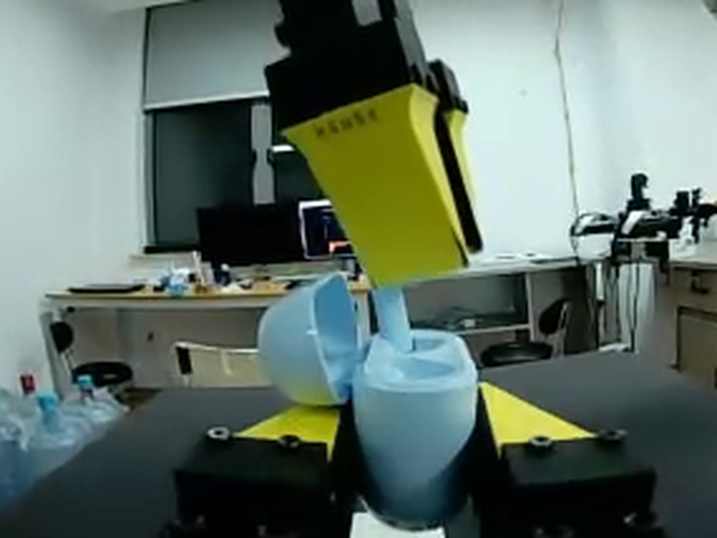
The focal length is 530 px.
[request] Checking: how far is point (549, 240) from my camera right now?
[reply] 288.9 centimeters.
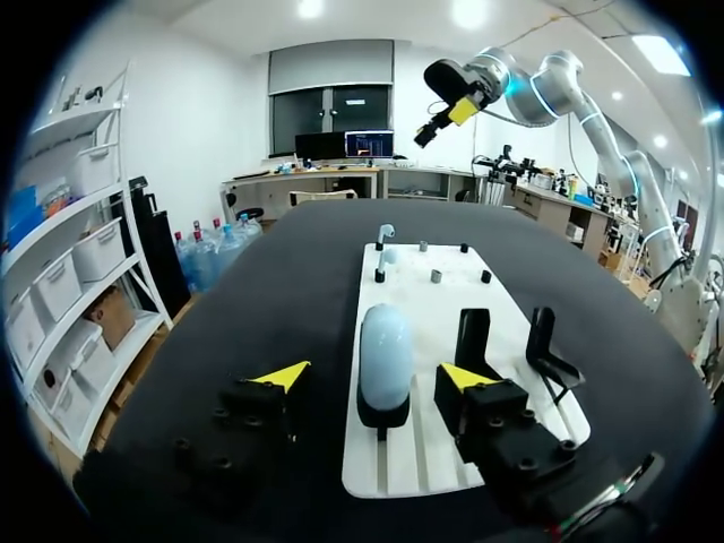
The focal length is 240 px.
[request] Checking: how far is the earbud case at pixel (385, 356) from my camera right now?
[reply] 9.8 centimeters.
